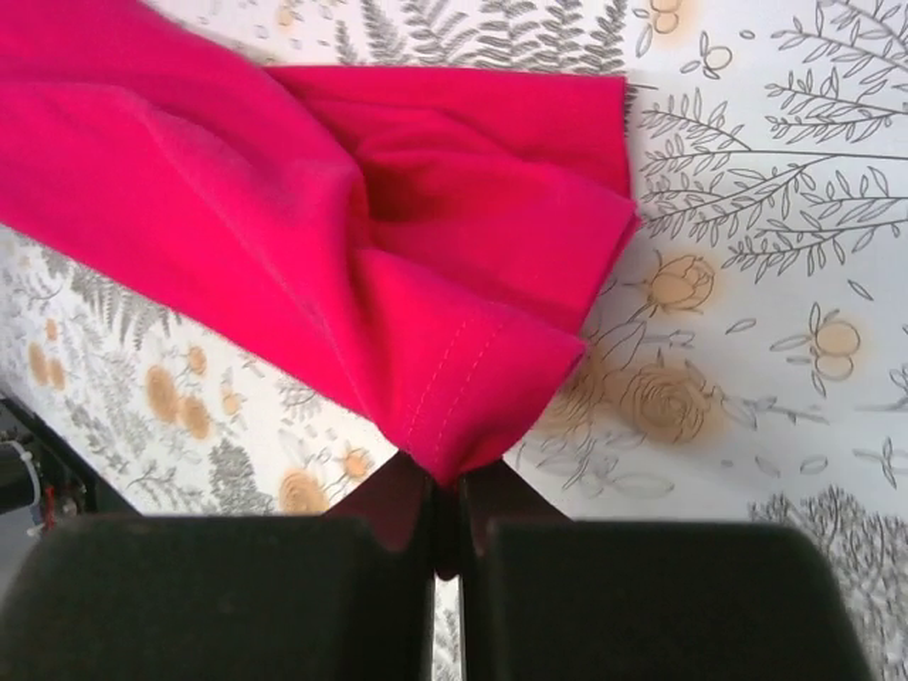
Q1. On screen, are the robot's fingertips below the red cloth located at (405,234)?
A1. Yep.

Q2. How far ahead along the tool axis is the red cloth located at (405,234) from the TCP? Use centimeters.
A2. 7.7

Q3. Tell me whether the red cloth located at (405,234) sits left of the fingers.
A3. Yep.

